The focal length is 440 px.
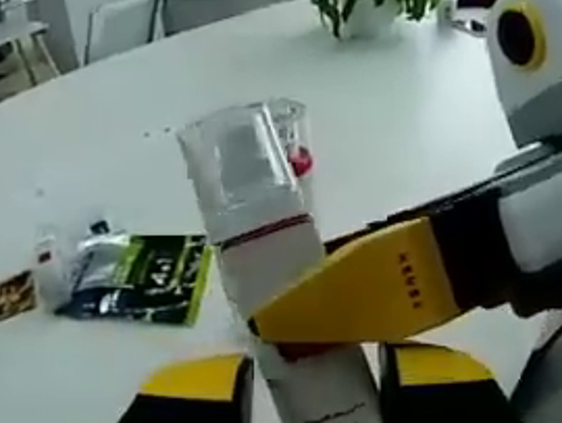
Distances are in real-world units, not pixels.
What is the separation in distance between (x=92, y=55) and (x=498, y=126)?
112.3cm

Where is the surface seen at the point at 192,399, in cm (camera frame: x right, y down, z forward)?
(-1.9, 4.0, 8.6)

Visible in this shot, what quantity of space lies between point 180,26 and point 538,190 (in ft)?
13.515

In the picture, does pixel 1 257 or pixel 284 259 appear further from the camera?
pixel 1 257

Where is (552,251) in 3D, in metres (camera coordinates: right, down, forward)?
(0.066, 0.012, 0.093)

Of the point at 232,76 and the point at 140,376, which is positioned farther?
the point at 232,76

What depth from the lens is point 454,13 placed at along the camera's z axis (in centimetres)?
113.1

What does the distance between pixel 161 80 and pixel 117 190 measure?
445mm

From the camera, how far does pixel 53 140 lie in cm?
71.7

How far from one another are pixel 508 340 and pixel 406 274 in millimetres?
281

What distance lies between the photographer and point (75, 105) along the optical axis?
85.9 centimetres

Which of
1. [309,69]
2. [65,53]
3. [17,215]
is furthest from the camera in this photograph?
[65,53]

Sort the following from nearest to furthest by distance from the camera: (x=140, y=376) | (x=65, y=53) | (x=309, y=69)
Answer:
1. (x=140, y=376)
2. (x=309, y=69)
3. (x=65, y=53)

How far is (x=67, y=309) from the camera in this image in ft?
1.270

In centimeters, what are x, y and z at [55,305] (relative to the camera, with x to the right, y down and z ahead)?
(-22.1, 9.9, 38.8)

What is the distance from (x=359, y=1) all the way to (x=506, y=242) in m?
0.997

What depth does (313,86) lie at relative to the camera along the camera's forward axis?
0.797 meters

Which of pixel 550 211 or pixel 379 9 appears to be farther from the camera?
pixel 379 9

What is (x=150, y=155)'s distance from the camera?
63.3cm

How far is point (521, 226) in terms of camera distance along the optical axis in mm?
95

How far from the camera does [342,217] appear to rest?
473 millimetres

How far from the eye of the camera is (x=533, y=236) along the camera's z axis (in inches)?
3.70

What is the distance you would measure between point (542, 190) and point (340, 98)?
2.191 ft
